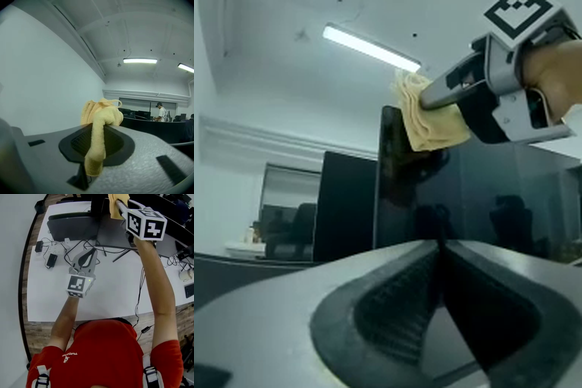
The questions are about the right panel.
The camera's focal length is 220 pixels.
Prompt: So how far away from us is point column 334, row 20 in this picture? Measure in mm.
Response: Approximately 2283 mm

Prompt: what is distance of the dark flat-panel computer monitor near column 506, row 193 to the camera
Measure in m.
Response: Approximately 0.348 m

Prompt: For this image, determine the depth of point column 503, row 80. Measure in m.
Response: Approximately 0.163 m

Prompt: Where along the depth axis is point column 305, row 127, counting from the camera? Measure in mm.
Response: Approximately 3189 mm

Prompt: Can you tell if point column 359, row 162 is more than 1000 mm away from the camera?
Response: No

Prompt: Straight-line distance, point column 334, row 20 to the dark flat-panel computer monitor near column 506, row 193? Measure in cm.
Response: Approximately 306.1 cm

